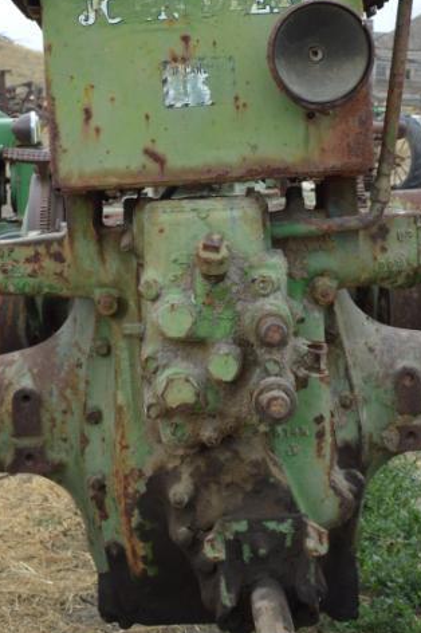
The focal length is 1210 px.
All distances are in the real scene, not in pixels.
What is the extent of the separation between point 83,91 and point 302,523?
2.51ft

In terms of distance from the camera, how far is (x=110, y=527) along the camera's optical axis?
2173mm

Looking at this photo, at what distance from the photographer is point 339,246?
211 cm

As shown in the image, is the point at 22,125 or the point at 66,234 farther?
the point at 22,125

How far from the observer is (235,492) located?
1933 millimetres

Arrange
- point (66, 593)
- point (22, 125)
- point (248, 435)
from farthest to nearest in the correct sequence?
point (22, 125), point (66, 593), point (248, 435)

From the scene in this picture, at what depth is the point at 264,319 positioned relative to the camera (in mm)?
1767

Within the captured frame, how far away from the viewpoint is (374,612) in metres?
3.08

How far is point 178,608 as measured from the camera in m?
2.23

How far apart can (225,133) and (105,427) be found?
1.89 ft

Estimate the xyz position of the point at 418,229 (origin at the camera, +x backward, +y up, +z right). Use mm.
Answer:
(-2149, 154, 371)

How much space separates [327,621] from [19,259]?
1.46 metres

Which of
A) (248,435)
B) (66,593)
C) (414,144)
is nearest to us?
(248,435)

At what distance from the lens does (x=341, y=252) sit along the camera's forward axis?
211 centimetres

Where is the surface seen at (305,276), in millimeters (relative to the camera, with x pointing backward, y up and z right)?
(-2094, 69, 163)

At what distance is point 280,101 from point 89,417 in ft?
2.16

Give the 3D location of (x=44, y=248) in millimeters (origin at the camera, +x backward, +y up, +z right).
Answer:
(-2116, 119, -291)

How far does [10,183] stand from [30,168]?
314 millimetres

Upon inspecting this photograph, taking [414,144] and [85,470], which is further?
[414,144]

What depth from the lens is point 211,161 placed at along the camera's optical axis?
6.34 ft

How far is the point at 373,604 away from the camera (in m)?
3.12

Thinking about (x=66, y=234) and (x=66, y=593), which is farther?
(x=66, y=593)

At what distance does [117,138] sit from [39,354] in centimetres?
46
